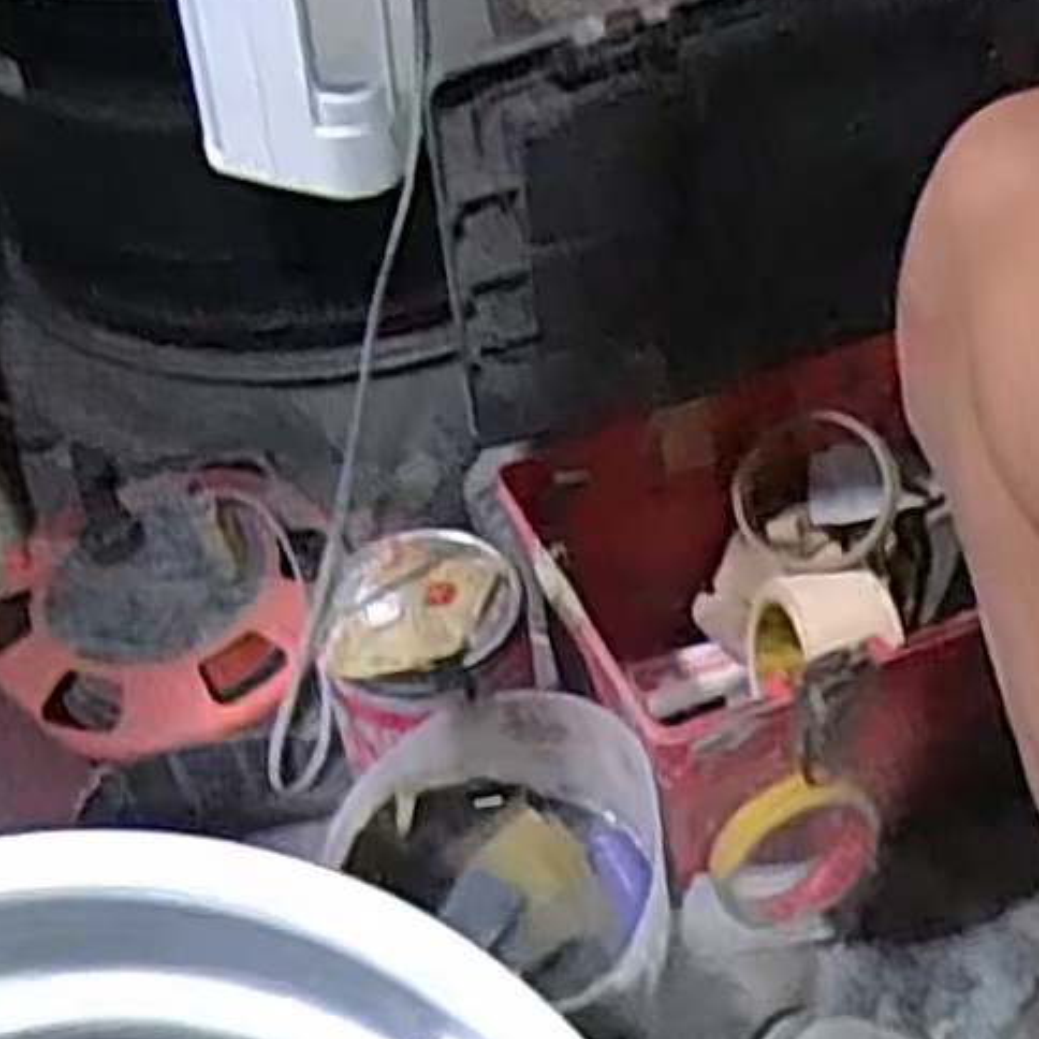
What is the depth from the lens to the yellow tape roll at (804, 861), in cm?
74.3
